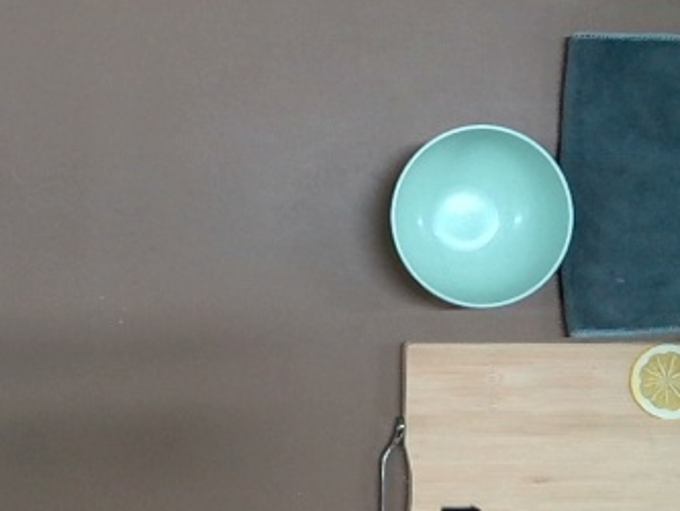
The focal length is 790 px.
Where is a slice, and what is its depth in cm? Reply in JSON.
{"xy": [668, 379], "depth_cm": 61.3}
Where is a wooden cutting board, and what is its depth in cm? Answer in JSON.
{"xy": [591, 487], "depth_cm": 61.4}
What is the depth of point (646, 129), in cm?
62.5
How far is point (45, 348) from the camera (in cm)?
62.9
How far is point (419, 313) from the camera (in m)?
0.628
